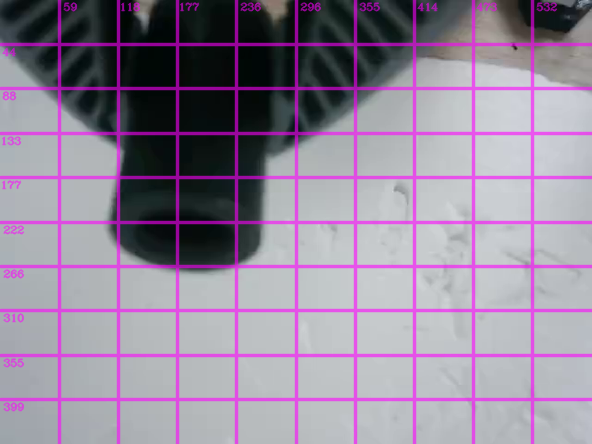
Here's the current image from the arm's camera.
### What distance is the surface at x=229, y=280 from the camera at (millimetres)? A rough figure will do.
232

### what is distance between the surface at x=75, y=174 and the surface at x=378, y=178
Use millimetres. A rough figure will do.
158

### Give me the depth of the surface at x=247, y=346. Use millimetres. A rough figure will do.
240

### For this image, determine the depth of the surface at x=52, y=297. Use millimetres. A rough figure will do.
231

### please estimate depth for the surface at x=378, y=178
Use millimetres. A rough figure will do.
222

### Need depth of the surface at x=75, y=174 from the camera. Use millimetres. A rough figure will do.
218

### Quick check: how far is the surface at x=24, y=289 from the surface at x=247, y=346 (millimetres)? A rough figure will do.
126

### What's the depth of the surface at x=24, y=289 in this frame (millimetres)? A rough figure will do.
230

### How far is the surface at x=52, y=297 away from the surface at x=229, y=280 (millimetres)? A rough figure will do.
97

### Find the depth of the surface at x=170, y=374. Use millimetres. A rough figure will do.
241

